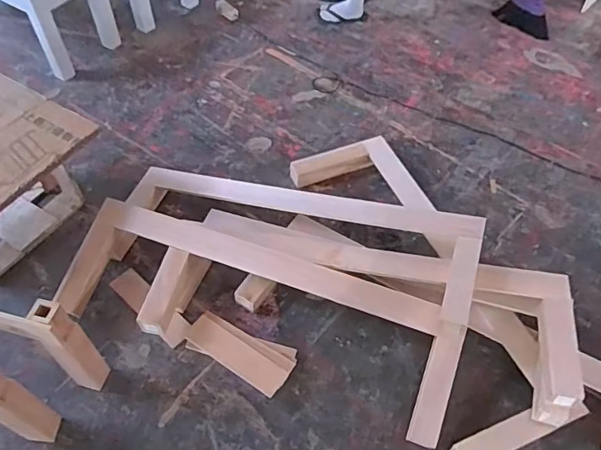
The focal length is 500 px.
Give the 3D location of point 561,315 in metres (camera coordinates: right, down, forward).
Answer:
(0.812, 0.286, 1.555)

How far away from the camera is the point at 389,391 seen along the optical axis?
1.63 meters

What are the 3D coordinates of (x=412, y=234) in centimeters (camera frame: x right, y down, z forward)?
(44.2, 4.1, 198.4)

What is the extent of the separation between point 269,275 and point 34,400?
853 millimetres

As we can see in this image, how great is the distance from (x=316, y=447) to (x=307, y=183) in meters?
1.14

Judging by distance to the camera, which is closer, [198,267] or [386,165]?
[198,267]

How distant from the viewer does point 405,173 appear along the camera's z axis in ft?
6.81

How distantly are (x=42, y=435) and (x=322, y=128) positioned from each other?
1738 millimetres

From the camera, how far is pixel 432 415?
151.4 centimetres

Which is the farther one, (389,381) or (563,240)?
(563,240)

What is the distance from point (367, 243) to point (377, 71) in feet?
3.64

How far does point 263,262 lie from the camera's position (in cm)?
184.5

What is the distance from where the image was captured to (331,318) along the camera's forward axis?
1.78 metres

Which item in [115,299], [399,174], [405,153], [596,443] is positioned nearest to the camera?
[596,443]

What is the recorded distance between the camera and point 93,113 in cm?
255.1

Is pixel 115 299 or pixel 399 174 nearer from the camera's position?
pixel 115 299

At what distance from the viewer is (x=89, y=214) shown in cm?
216.4

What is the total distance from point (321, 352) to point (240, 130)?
1181 millimetres

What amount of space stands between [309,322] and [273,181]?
2.454ft

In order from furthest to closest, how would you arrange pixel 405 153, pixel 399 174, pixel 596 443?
pixel 405 153
pixel 399 174
pixel 596 443

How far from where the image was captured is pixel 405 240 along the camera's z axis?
198.9 cm

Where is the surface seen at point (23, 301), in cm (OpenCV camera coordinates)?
(-105.0, 29.3, 187.5)

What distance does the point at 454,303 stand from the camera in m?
1.55
